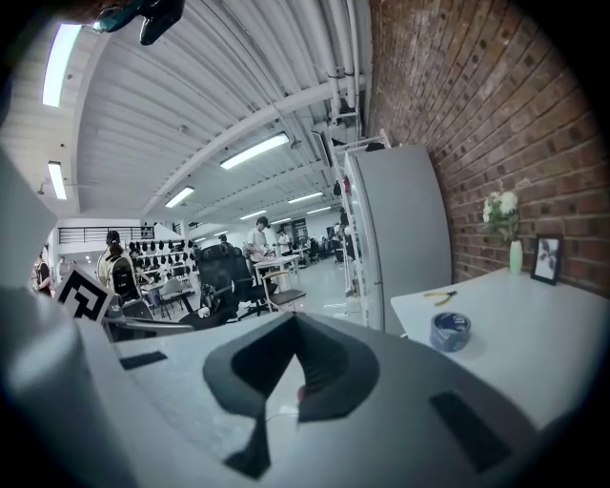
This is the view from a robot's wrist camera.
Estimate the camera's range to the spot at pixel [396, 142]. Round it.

109 cm

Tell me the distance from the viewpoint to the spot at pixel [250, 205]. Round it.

382 cm

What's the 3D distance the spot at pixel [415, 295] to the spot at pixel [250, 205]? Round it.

403 cm

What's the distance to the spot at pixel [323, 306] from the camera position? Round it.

200 cm

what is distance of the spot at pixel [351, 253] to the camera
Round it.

140 cm

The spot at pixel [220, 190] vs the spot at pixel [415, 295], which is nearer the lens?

the spot at pixel [415, 295]

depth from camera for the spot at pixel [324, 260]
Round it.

415 cm

